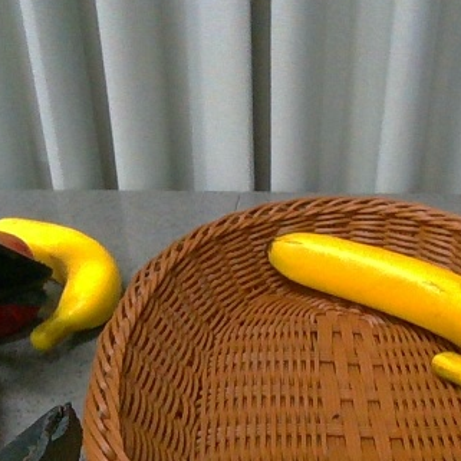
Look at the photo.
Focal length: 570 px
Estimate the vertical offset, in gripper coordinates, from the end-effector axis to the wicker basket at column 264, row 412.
14.5 cm down
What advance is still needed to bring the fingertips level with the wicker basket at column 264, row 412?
15.9 cm
